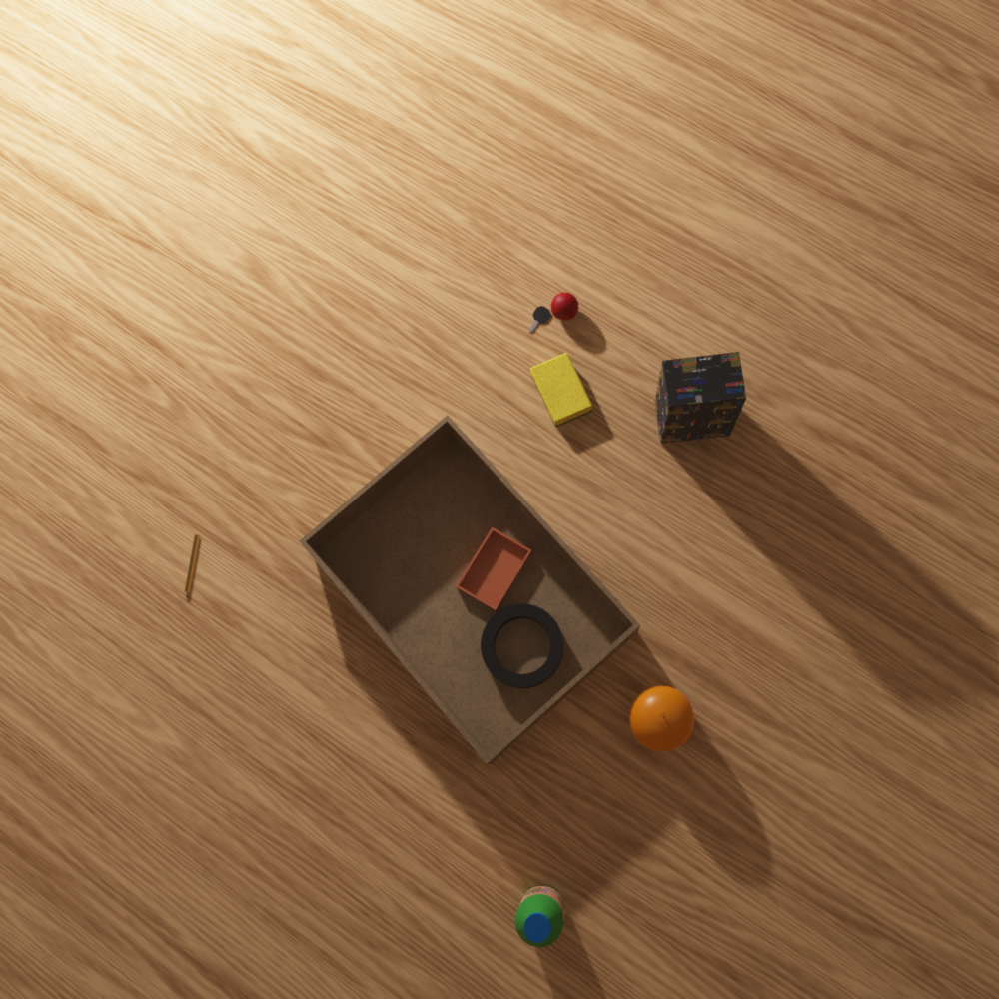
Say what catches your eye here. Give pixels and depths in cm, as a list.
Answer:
- tray (494, 569): 150.4 cm

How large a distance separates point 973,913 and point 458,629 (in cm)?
73.3

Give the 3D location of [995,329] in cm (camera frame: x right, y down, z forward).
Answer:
(68.9, -23.7, 153.7)

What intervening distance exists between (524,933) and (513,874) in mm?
188

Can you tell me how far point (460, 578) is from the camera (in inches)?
59.37

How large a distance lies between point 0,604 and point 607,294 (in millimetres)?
964

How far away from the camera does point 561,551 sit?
1.475 m

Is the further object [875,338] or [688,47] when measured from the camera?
[688,47]

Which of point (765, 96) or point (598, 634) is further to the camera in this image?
point (765, 96)

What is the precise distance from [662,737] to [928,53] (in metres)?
1.087

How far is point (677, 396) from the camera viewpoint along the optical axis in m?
1.381

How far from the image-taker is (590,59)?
168.5 centimetres

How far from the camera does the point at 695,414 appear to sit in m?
1.418

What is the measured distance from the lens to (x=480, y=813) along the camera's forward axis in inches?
56.54

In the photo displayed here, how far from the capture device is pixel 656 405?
1.529 meters

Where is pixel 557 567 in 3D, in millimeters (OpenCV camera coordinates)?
(79, 93, 1502)

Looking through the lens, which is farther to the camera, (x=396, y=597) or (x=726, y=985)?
(x=396, y=597)

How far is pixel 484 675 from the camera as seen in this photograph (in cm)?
147.5
